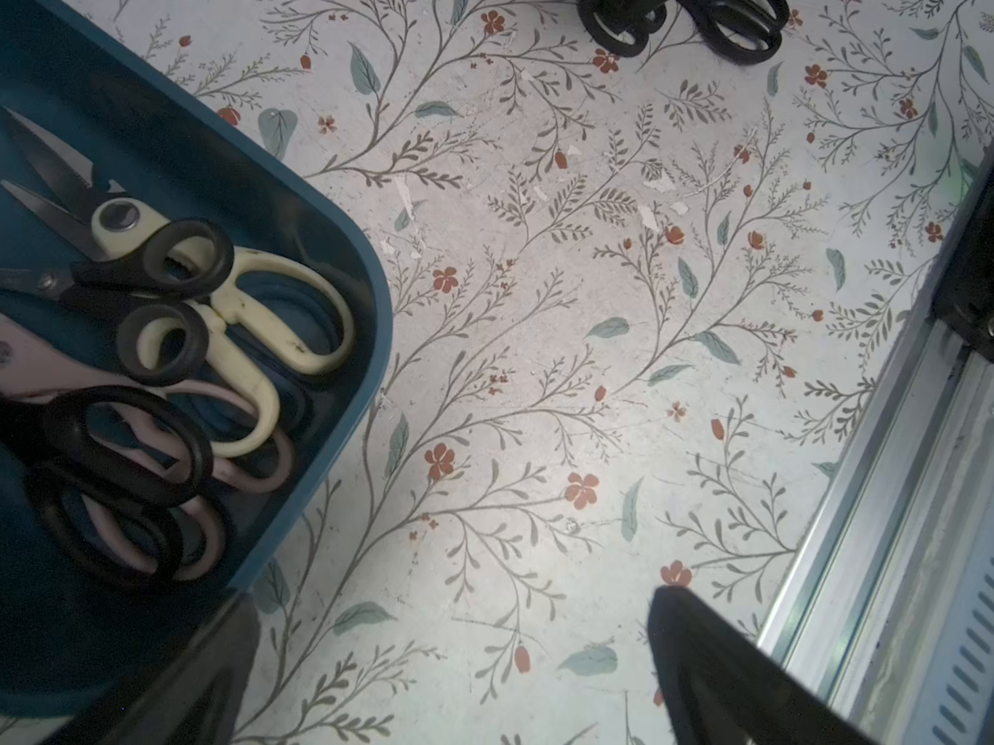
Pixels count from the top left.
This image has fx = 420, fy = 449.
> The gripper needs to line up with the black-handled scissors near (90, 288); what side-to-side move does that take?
143 millimeters to the left.
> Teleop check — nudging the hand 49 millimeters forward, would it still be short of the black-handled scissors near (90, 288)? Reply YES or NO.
YES.
